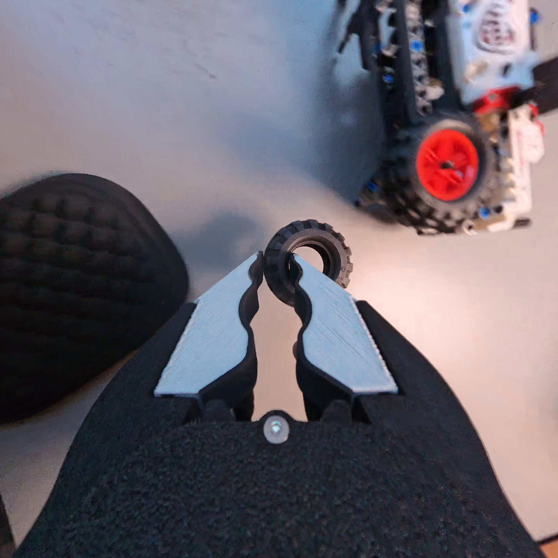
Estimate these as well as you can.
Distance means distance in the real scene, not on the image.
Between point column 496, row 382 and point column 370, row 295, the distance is 17.3 cm.
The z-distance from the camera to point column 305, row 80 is 18.7 cm.
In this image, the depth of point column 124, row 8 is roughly 16.3 cm.
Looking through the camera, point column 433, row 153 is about 11.2 cm away.
